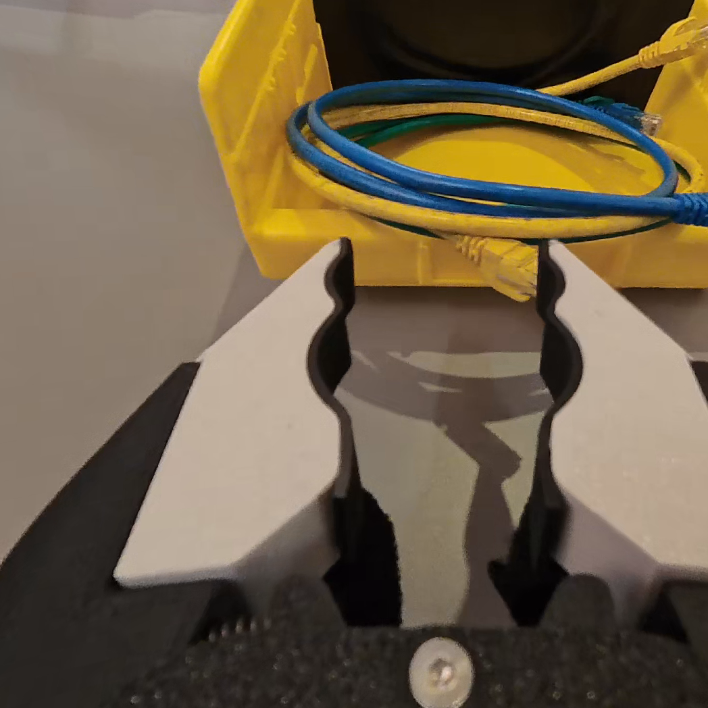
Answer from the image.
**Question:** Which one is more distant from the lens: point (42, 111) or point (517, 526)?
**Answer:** point (42, 111)

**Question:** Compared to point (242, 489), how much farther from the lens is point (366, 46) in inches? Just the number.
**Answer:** 8.1

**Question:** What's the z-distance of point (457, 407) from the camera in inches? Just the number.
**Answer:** 8.2

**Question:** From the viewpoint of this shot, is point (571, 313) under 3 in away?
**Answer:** nope

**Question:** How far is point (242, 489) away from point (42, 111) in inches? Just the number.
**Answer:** 14.3

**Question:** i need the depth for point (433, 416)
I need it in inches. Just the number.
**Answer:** 8.2

